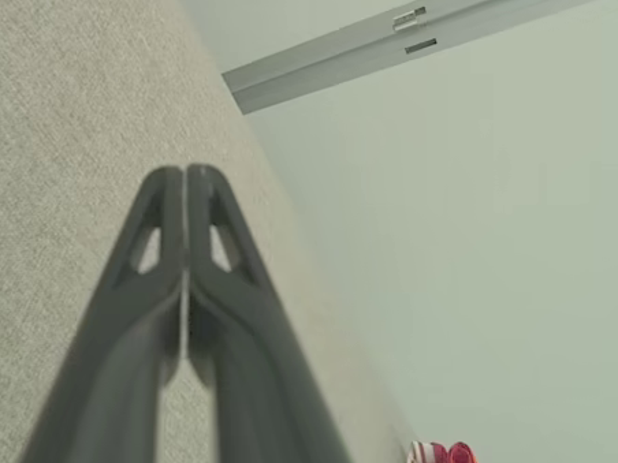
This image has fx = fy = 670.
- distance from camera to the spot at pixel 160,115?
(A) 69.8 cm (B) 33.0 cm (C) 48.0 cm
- B
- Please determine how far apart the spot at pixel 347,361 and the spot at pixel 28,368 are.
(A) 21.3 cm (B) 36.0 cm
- B
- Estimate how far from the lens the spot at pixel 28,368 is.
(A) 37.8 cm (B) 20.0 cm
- B
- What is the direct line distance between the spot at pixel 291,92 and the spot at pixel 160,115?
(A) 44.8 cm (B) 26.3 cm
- A
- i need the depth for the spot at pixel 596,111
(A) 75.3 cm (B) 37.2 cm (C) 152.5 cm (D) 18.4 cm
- A
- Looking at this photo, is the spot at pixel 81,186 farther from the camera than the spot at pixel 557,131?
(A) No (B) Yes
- A
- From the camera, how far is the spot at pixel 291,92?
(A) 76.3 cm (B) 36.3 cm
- A
